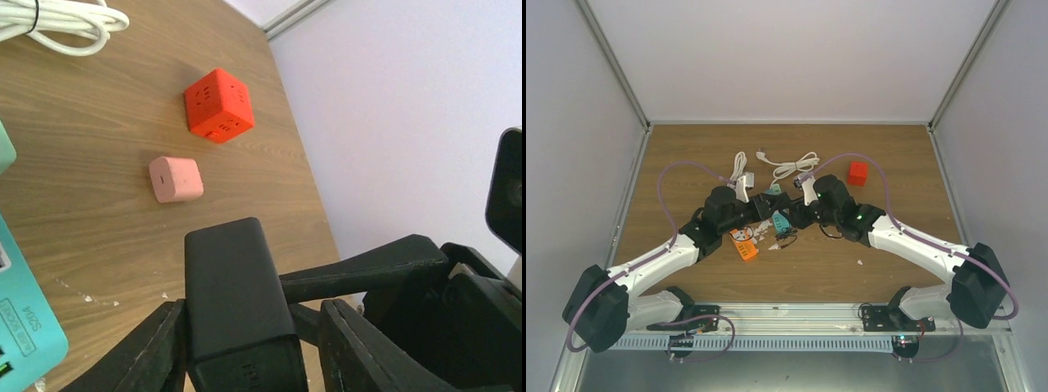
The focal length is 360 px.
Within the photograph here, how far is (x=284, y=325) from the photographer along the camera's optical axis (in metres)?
0.080

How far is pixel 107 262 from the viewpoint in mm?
277

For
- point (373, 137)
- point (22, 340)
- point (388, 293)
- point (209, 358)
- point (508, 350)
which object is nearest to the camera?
point (209, 358)

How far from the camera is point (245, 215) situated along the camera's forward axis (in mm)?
461

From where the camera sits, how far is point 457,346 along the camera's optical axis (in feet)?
0.461

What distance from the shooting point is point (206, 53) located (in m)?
0.519

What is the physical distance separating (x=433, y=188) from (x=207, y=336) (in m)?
0.647

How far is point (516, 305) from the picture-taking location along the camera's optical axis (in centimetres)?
12.6

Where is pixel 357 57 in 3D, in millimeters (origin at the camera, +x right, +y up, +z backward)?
(192, 278, -712)

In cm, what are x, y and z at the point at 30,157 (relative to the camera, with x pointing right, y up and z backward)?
(-16.9, 2.8, -25.2)

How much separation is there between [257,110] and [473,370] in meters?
0.518

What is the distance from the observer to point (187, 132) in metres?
0.418

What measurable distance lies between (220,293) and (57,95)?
0.906 ft

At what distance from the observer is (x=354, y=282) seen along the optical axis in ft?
0.446

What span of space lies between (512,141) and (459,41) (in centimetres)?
61.9

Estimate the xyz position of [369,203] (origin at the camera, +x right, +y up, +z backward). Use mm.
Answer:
(211, -15, -700)

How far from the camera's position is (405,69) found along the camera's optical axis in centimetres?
66.5

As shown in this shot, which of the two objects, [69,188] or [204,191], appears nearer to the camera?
[69,188]

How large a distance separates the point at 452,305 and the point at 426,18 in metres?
0.663

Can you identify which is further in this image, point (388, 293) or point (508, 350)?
point (388, 293)

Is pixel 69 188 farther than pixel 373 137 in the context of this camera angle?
No

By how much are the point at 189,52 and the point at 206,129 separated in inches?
5.31

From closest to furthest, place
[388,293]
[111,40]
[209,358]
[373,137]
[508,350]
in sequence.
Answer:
[209,358] < [508,350] < [388,293] < [111,40] < [373,137]
